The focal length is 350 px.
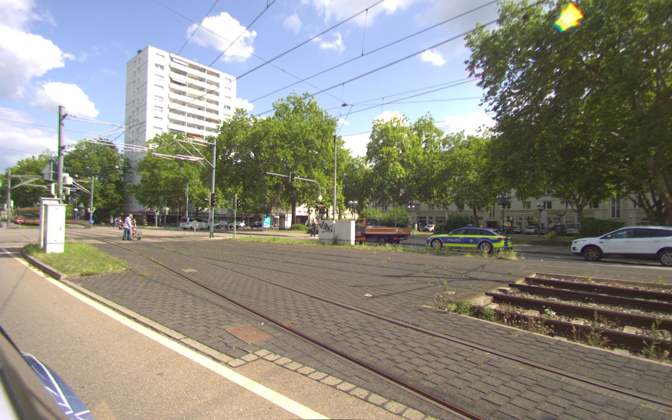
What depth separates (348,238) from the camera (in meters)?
19.5

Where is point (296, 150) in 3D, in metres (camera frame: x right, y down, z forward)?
(-4.59, -7.56, 46.47)

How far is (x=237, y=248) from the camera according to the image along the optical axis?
59.6ft

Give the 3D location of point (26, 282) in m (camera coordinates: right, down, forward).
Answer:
(-7.09, 1.67, 8.13)

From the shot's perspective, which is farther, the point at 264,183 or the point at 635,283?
the point at 264,183

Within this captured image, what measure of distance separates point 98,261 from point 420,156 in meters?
64.6

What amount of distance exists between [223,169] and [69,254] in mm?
40059

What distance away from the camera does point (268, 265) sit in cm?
1119

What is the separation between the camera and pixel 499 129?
2607 cm

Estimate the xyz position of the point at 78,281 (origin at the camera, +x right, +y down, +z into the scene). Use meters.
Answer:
(-5.71, 1.61, 7.91)

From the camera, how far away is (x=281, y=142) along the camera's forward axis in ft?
156

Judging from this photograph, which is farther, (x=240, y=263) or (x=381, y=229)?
(x=381, y=229)

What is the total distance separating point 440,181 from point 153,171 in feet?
192

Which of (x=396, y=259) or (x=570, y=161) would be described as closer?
(x=396, y=259)

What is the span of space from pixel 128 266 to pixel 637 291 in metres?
12.9

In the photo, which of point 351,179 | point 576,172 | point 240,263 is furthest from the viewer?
point 351,179

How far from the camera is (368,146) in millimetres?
71117

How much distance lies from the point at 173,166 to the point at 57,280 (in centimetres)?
7524

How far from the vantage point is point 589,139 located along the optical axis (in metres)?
26.1

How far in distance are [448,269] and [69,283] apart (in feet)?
32.4

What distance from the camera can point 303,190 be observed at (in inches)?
2012

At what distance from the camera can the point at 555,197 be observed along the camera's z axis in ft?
196

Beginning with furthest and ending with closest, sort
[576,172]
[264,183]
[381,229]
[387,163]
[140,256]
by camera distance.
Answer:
[387,163]
[264,183]
[576,172]
[381,229]
[140,256]
